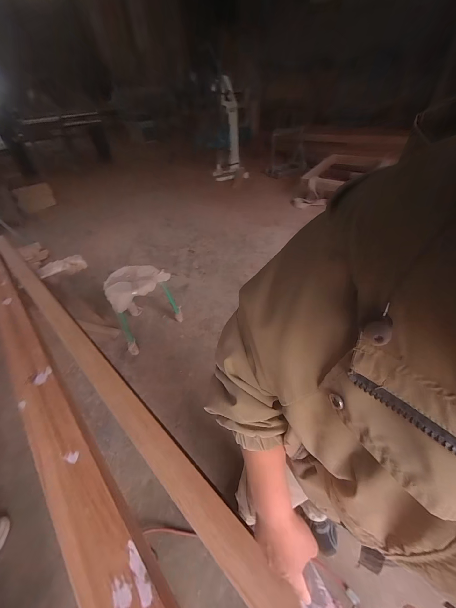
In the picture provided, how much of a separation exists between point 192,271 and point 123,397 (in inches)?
66.49

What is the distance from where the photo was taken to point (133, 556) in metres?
0.416

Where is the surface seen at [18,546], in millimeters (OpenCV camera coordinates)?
(-822, 951, 934)

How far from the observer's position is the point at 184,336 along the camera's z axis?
1.654 metres

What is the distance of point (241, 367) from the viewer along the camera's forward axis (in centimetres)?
26.1

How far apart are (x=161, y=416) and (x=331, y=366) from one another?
1241mm

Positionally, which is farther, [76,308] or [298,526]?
[76,308]

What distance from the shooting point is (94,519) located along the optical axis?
46.2 cm

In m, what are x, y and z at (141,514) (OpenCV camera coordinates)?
(-0.337, 0.819, 0.931)

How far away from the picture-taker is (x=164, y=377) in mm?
1368

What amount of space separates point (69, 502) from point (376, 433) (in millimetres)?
623

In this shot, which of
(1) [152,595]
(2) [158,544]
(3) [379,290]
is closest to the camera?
(3) [379,290]

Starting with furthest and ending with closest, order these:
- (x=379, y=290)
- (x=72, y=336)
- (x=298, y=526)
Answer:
(x=72, y=336) > (x=298, y=526) > (x=379, y=290)

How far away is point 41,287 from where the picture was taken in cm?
102.7

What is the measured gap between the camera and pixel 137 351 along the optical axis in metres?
1.524

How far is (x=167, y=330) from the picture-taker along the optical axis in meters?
1.654

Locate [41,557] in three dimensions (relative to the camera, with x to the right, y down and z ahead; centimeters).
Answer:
(-73.7, 99.7, 94.0)

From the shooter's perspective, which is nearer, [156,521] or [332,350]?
[332,350]

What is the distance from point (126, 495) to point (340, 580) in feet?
2.636

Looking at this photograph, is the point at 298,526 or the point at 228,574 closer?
the point at 298,526

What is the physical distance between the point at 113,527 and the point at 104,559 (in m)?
0.041

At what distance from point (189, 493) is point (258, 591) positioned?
17.1 cm

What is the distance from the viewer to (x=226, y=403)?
11.40 inches
